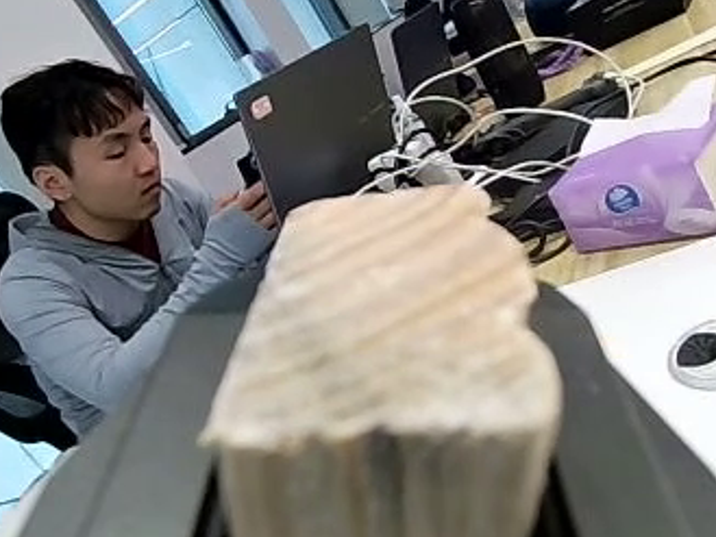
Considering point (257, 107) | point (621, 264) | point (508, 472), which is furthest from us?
point (257, 107)

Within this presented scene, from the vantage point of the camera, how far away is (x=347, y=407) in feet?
0.20

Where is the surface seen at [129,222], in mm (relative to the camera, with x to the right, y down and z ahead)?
(-351, -71, 1028)

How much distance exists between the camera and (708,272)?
0.39 metres

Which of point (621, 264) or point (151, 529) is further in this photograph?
point (621, 264)

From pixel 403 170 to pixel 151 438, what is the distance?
669 mm

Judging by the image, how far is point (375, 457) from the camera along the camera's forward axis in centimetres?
6.0

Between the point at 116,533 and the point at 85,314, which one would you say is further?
the point at 85,314

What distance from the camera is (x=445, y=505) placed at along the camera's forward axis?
0.06 meters

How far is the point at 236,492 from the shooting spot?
0.203 ft

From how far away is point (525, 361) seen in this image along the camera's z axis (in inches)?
2.51

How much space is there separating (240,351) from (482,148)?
0.72 metres

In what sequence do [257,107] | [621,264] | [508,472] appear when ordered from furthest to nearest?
[257,107]
[621,264]
[508,472]

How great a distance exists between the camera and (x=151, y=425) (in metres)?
0.07

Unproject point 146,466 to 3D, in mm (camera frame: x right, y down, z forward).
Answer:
(-20, 19, 66)

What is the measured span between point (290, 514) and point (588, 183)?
477 millimetres

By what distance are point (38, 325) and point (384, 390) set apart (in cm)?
97.9

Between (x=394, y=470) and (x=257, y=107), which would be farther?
(x=257, y=107)

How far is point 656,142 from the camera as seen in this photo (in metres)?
0.45

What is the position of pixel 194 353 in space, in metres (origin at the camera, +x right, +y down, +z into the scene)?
(-0.019, 0.010, 0.078)

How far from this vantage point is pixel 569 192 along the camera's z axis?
51.0 centimetres

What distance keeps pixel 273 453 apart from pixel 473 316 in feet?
0.08
